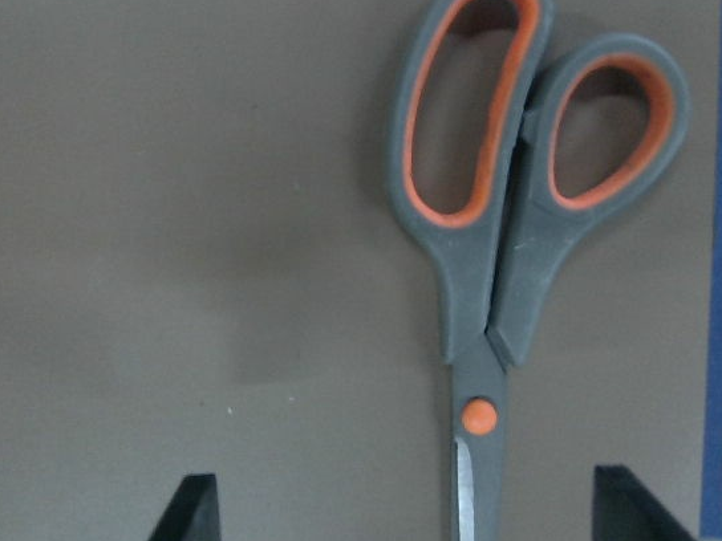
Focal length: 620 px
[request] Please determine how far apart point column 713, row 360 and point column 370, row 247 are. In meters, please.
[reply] ~0.110 meters
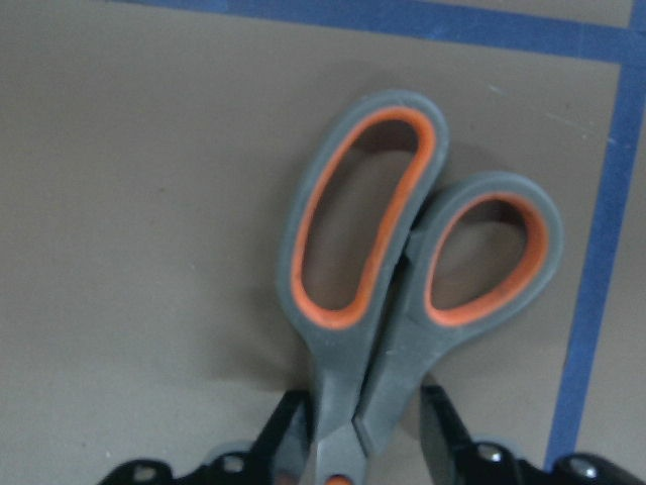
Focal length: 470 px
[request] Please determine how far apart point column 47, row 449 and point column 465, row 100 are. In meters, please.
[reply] ~0.165 meters
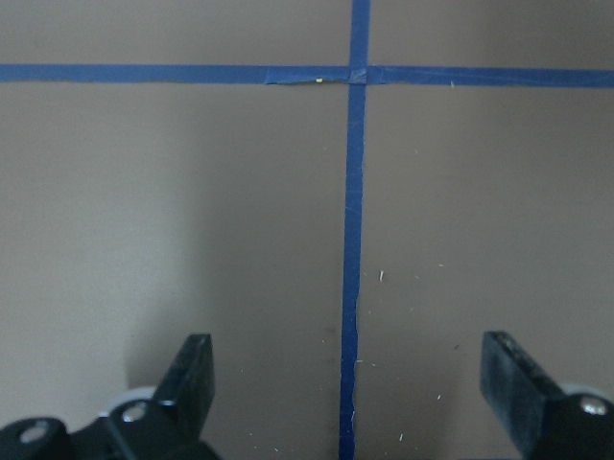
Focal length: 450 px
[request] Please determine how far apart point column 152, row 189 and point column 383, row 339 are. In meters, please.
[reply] ~0.161 meters
